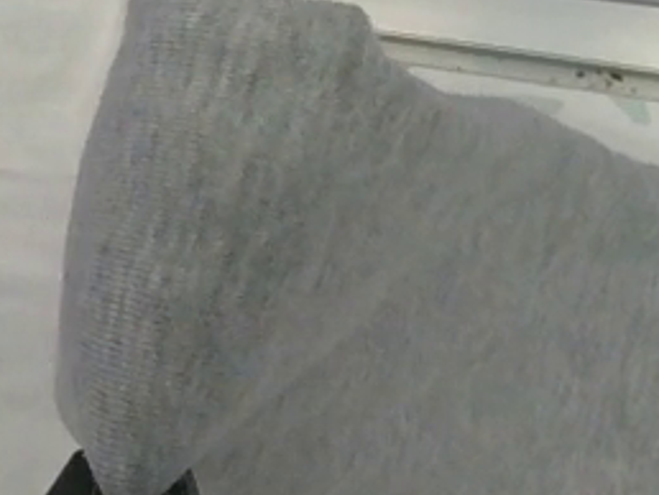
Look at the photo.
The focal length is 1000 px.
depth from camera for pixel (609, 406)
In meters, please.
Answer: 0.274 m.
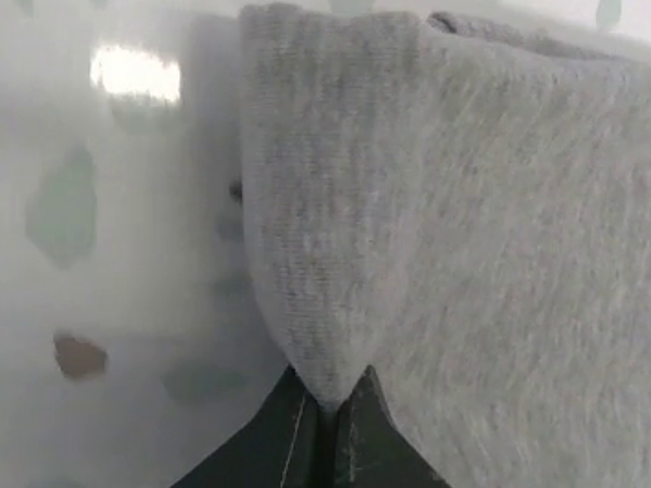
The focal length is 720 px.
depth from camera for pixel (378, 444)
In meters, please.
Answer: 0.097 m.
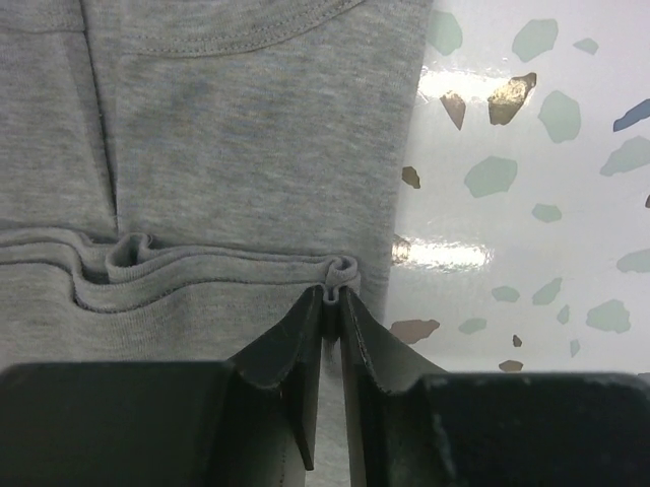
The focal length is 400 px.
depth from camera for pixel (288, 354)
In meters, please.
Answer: 0.084 m.
